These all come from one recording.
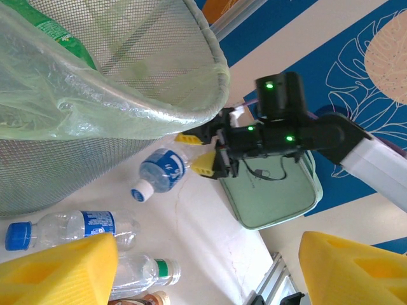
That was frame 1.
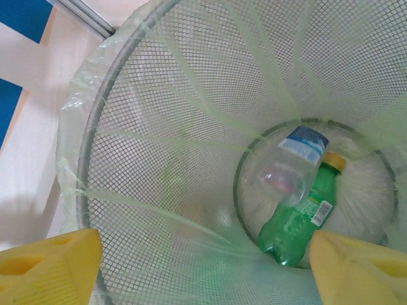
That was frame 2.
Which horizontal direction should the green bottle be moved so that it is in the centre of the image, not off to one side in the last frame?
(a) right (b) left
(b) left
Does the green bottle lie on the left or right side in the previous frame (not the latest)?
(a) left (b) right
(a) left
